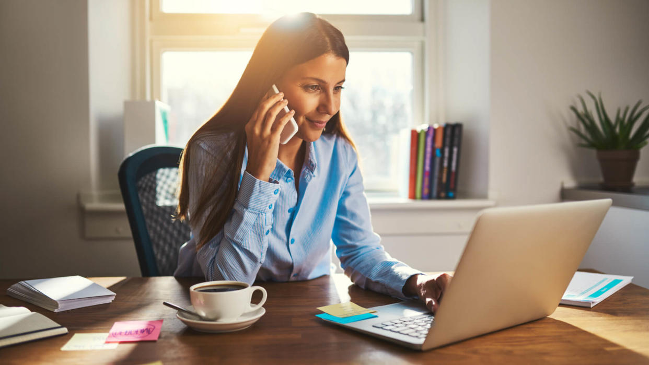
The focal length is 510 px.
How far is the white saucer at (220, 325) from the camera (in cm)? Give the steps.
Opposite edges: (175, 316), (265, 311)
True span ≈ 13.9 cm
Span in pixels = sqrt((265 - 175)^2 + (316 - 311)^2) = 90 px
Depth = focal length * true span / span in pixels = 510 * 13.9 / 90 = 78.8 cm
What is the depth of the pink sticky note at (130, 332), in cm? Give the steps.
Opposite edges: (108, 333), (160, 330)
True span ≈ 8.3 cm
Span in pixels = sqrt((160 - 108)^2 + (333 - 330)^2) = 52 px
Depth = focal length * true span / span in pixels = 510 * 8.3 / 52 = 81.4 cm
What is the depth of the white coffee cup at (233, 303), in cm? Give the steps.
Opposite edges: (190, 298), (267, 298)
True span ≈ 12.2 cm
Span in pixels = 267 - 190 = 77 px
Depth = focal length * true span / span in pixels = 510 * 12.2 / 77 = 80.8 cm
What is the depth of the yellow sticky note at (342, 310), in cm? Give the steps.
Opposite edges: (317, 308), (375, 311)
True span ≈ 10.3 cm
Span in pixels = sqrt((375 - 317)^2 + (311 - 308)^2) = 58 px
Depth = focal length * true span / span in pixels = 510 * 10.3 / 58 = 90.6 cm
